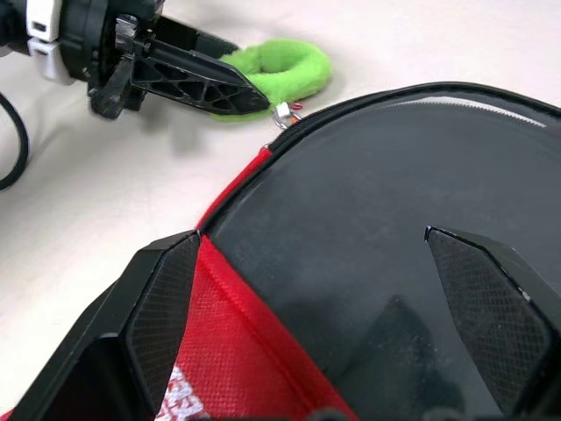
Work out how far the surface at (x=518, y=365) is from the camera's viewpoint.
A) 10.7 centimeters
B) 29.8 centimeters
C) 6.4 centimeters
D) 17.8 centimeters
C) 6.4 centimeters
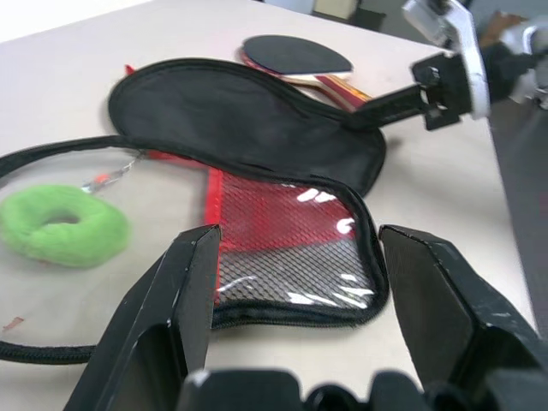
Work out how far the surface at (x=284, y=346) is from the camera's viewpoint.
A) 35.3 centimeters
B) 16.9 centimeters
B) 16.9 centimeters
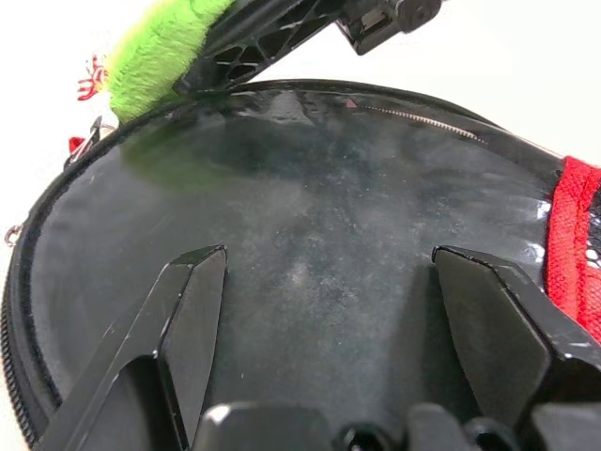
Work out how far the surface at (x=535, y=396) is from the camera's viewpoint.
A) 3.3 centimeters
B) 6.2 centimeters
B) 6.2 centimeters
